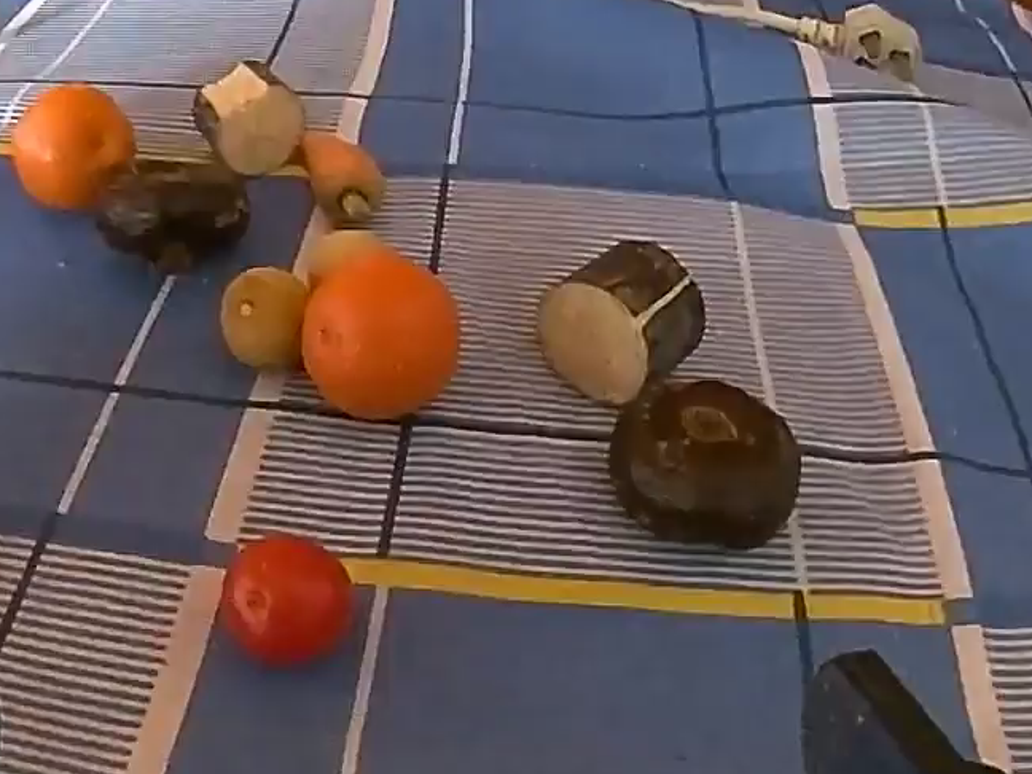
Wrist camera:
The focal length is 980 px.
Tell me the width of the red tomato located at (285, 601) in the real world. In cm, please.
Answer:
2.7 cm.
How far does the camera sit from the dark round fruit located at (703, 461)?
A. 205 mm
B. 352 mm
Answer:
A.
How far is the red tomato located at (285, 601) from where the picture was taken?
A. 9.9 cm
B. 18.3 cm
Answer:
B.
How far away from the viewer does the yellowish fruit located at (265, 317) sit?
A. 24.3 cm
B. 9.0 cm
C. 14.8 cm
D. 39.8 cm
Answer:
A.
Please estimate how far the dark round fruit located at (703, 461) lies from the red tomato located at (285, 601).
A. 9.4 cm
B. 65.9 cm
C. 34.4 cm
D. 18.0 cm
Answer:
A.
